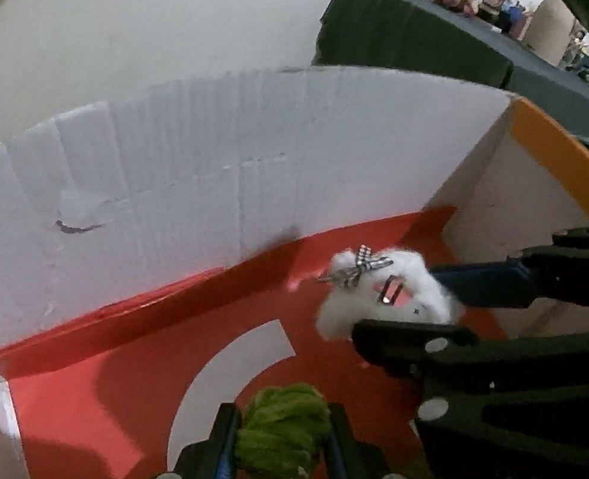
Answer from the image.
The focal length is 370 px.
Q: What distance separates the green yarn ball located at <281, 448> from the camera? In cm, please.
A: 9.0
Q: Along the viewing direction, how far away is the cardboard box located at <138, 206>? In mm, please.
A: 116
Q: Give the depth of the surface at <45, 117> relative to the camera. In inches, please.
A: 35.6
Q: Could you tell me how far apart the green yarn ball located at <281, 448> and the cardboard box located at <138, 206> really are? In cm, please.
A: 9.0
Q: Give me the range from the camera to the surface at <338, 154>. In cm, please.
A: 14.2
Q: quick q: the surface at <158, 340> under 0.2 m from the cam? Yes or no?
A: yes
